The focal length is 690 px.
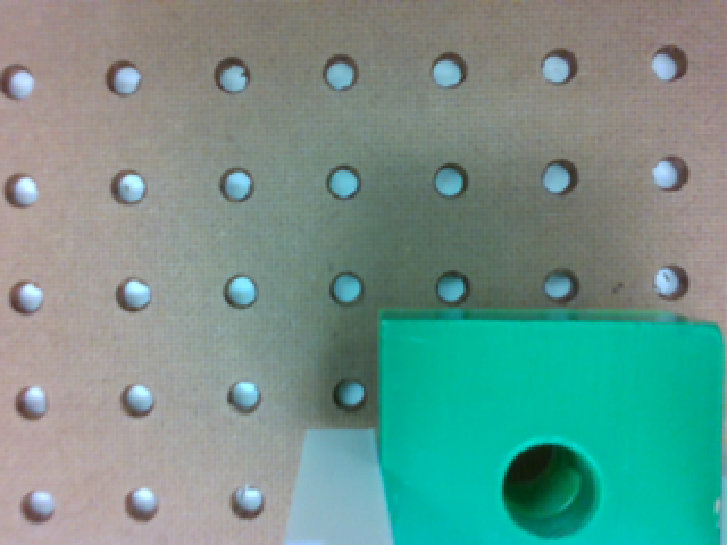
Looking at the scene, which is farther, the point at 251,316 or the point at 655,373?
the point at 251,316

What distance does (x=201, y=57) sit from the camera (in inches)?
6.42

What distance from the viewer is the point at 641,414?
12.1cm

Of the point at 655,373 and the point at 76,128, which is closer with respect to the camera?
the point at 655,373

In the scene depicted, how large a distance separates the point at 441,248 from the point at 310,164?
37 millimetres

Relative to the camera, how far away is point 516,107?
16.3 cm

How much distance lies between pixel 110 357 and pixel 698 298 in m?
0.139

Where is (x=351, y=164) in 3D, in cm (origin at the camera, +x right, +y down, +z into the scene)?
(-0.3, -2.5, 16.4)

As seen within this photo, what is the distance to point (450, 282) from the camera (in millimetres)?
167

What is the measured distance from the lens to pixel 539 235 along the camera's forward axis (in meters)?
0.164

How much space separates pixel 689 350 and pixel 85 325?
0.130 meters

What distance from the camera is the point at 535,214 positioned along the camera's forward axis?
0.537ft

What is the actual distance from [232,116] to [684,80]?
0.105m

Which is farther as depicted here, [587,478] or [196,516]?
[196,516]

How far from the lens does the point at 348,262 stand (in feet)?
0.541

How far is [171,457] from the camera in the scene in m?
0.168

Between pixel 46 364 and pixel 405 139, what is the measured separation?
100mm

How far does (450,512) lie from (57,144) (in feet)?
0.395

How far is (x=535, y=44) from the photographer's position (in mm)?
162

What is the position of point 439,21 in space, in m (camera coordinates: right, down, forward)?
(0.017, -0.058, 0.162)

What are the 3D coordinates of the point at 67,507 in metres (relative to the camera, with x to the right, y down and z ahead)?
(-0.072, 0.057, 0.169)
